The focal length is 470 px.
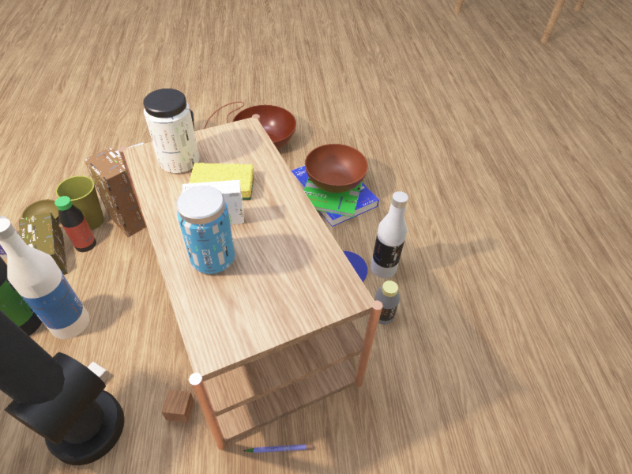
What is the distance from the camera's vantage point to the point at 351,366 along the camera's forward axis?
905mm

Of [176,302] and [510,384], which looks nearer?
[176,302]

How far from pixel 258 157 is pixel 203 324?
367 mm

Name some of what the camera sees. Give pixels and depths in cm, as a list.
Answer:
- cube (178, 406): 82.1 cm
- pen (280, 448): 81.2 cm
- jar (171, 129): 78.2 cm
- bottle (43, 285): 81.7 cm

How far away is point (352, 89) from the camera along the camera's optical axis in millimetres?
1563

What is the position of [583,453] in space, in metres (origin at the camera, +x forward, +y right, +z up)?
(0.829, 0.475, -0.385)

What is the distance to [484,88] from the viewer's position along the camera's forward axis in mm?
1591

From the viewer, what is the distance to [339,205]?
45.62 inches

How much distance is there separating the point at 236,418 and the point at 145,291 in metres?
0.36

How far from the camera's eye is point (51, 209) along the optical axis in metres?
1.16

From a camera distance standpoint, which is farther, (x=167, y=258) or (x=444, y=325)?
(x=444, y=325)

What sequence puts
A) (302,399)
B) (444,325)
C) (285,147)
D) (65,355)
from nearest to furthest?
(65,355)
(302,399)
(444,325)
(285,147)

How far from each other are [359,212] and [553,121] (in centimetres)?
76.8

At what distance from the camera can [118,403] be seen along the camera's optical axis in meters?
0.83

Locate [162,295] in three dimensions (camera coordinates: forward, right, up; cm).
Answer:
(101.7, -33.4, -12.6)

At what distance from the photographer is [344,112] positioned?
1.48m

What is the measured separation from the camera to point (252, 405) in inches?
33.45

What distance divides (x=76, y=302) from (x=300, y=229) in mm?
484
